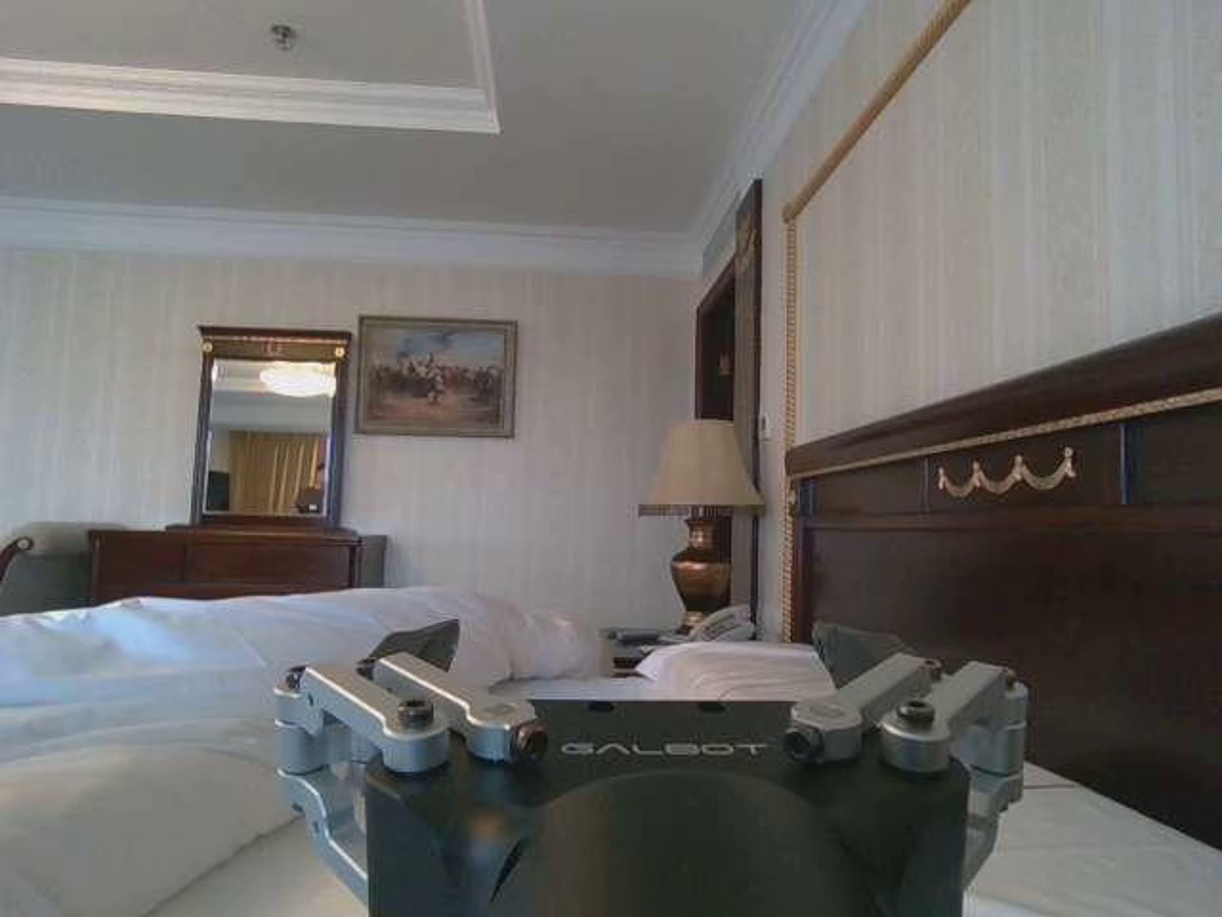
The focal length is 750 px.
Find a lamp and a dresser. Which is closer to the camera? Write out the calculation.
Lamp: pixel (701, 482), depth: about 231.1 cm
Dresser: pixel (184, 562), depth: about 304.5 cm
Depths: 231.1 < 304.5
Answer: lamp
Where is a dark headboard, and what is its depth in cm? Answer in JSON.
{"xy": [1079, 583], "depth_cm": 91.8}
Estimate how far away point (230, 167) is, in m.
3.123
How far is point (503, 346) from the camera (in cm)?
362.4
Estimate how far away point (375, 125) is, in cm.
275.9
